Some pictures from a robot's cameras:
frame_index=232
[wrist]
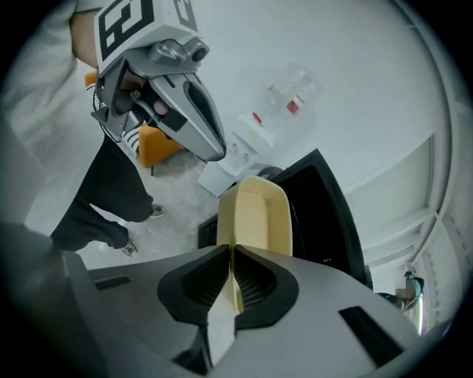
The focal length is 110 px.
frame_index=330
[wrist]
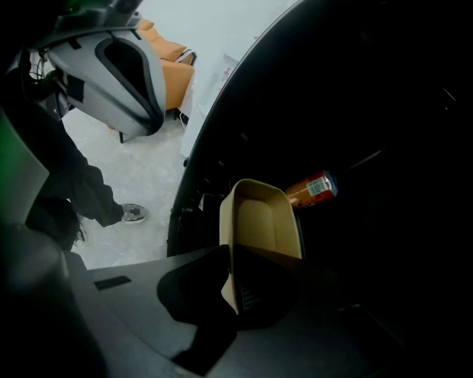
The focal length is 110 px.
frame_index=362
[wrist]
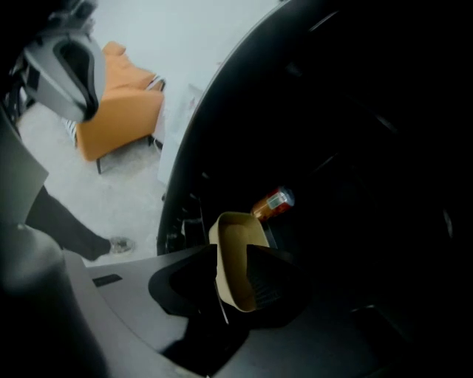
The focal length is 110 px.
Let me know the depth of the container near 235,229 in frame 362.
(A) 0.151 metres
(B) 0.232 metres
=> B
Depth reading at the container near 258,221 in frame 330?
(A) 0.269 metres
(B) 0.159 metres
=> B
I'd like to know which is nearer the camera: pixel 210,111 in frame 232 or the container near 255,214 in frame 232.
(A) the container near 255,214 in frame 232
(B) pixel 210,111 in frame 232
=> B
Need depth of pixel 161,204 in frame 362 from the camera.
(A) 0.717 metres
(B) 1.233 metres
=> A
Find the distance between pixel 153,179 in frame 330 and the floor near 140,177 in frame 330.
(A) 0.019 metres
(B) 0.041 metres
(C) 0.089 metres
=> C
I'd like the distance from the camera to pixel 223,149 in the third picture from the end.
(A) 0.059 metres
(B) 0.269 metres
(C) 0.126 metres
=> C
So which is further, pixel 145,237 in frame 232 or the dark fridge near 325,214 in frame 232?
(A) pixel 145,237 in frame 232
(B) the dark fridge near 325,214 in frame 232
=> A
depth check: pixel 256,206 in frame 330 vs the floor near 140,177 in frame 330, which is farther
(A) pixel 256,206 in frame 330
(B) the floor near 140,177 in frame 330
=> B
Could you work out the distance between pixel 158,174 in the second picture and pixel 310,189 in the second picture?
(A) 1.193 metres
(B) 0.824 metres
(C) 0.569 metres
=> B
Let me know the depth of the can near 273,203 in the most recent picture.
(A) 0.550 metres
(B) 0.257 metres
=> B
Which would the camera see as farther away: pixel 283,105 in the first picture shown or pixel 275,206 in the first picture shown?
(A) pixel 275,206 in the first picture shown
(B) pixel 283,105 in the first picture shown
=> B
